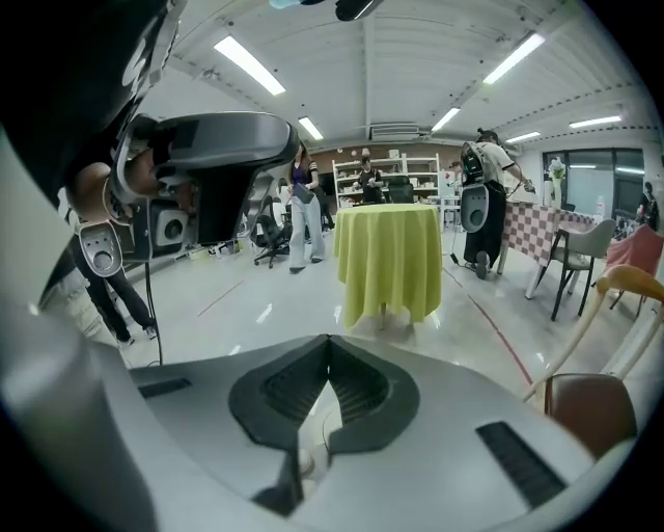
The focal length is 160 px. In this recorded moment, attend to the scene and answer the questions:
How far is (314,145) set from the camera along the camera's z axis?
4307 millimetres

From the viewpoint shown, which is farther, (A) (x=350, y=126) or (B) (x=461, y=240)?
(A) (x=350, y=126)

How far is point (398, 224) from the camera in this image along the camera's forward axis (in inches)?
26.04

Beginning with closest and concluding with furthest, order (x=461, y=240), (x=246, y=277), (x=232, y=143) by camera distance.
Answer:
(x=232, y=143) < (x=246, y=277) < (x=461, y=240)

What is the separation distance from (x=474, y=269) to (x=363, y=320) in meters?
1.45

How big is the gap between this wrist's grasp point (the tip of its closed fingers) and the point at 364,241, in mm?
704

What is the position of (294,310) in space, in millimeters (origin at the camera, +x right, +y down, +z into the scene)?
(-307, 415, 1242)

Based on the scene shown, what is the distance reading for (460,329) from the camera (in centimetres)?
78.2

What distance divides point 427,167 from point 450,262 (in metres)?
3.76

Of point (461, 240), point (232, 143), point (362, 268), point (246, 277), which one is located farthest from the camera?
point (461, 240)

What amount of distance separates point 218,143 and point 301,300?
1.38 metres

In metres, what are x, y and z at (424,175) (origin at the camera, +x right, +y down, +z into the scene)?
(2.726, -2.472, 3.811)

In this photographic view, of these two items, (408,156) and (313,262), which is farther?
(408,156)

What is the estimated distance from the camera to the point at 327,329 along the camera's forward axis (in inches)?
39.57

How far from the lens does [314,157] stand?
4410 mm

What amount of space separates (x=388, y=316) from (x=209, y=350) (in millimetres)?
1302

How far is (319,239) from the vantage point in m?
2.16

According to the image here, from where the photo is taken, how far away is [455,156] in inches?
133.83

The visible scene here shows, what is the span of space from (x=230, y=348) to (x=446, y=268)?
2176mm

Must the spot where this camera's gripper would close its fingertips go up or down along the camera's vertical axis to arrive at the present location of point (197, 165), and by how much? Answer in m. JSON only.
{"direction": "up", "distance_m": 0.111}

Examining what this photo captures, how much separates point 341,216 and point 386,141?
15.292 feet

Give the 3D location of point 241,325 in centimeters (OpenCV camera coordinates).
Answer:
(-71.2, 52.0, 108.5)

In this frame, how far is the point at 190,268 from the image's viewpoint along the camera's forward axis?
8.549 feet

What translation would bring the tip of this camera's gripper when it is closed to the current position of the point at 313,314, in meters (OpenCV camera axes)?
(-0.127, 0.369, 1.066)

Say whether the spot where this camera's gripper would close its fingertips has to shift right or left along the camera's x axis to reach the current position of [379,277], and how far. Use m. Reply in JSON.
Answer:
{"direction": "right", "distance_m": 0.255}

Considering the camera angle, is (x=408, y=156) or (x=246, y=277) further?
(x=408, y=156)

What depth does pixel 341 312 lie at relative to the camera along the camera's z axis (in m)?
1.16
